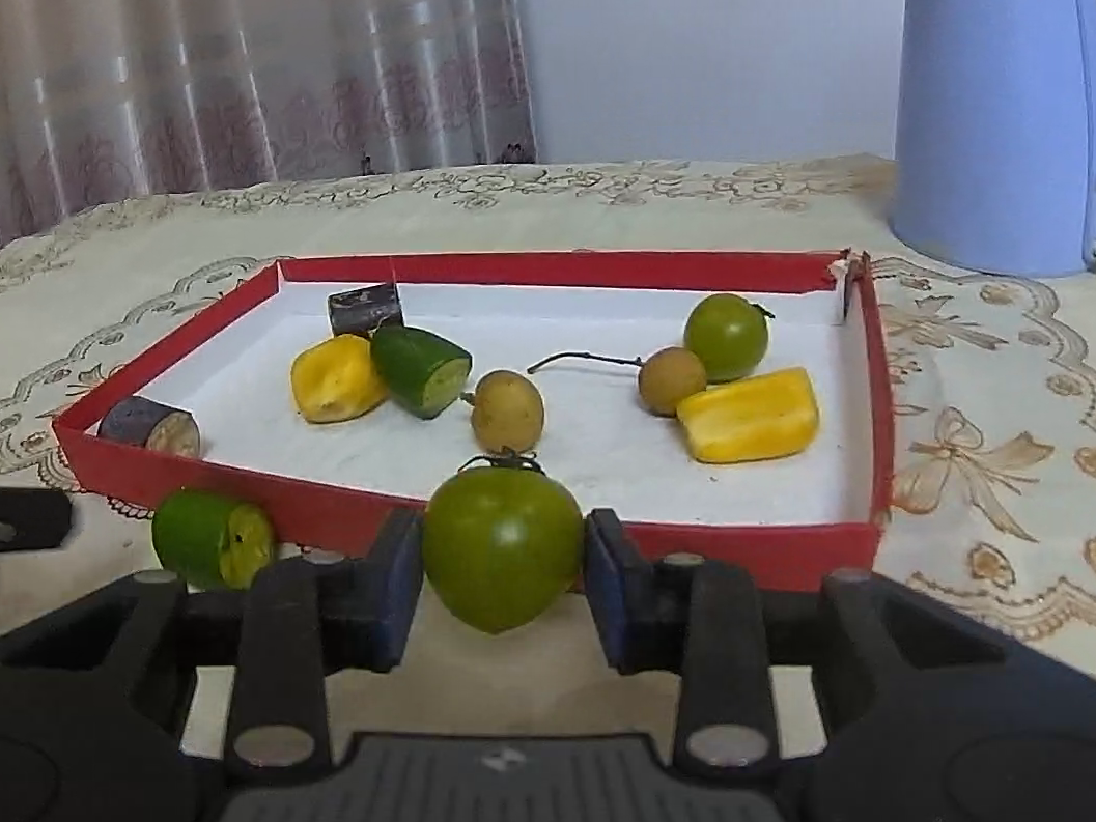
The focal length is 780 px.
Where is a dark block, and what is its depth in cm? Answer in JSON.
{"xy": [364, 306], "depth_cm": 35.9}
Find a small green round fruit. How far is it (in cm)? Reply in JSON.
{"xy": [724, 337], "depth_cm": 30.1}
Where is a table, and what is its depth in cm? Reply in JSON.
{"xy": [1094, 426], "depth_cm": 24.1}
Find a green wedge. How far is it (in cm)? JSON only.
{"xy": [420, 367], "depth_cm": 30.7}
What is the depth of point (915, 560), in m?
0.207
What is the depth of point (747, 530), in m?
0.188
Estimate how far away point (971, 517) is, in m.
0.217
